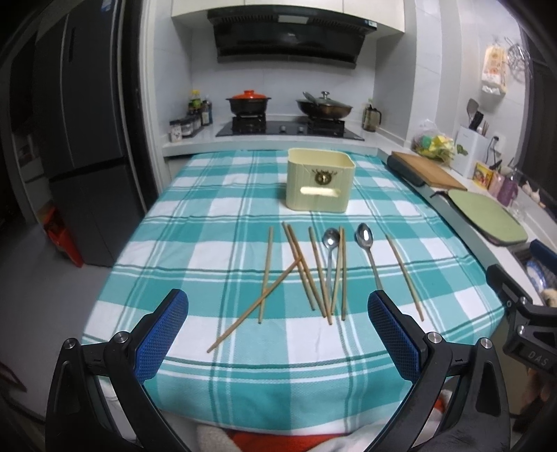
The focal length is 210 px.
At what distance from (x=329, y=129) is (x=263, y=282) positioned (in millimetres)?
1006

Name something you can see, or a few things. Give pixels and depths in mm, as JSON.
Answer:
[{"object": "chopsticks", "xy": [306, 268], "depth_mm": 372}, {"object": "tablecloth", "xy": [279, 379], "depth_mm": 219}]

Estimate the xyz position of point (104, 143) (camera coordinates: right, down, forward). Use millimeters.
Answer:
(-830, -420, 727)

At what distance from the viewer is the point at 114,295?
296mm

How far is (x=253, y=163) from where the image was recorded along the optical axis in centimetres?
77.8

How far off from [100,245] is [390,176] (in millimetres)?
1728

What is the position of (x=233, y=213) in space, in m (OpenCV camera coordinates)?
(-0.104, -0.040, 0.513)

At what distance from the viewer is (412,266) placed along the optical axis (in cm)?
37.8

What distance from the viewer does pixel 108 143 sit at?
0.73 meters

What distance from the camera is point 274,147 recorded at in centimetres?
89.1

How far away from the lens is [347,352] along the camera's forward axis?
0.813 ft

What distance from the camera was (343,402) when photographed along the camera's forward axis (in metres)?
0.19

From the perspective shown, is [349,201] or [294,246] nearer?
[294,246]

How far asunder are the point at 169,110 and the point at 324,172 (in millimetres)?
897

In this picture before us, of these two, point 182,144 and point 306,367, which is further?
point 182,144

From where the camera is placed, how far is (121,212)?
37.69 inches

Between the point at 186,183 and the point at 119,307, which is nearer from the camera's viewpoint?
the point at 119,307

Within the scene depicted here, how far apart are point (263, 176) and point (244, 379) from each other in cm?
59.2
